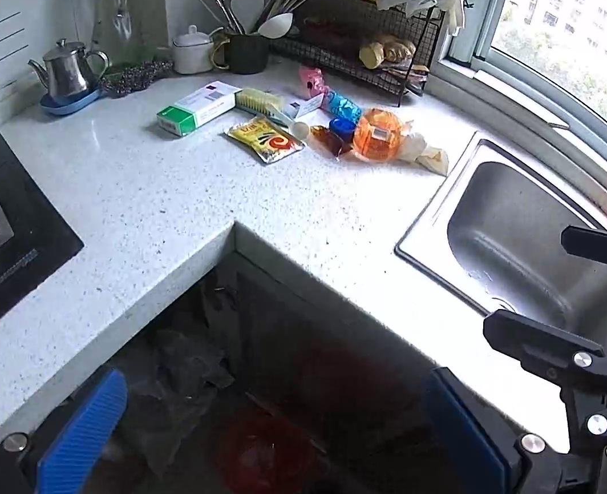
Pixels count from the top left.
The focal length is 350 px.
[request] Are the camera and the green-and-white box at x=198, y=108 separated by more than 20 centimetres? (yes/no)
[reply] yes
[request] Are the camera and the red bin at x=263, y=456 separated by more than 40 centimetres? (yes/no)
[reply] yes
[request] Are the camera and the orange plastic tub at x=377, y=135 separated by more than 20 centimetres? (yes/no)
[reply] yes
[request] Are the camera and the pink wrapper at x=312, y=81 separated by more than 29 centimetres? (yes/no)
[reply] yes
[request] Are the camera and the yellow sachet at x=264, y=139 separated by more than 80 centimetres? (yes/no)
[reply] no
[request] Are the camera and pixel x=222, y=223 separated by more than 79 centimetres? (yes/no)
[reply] no
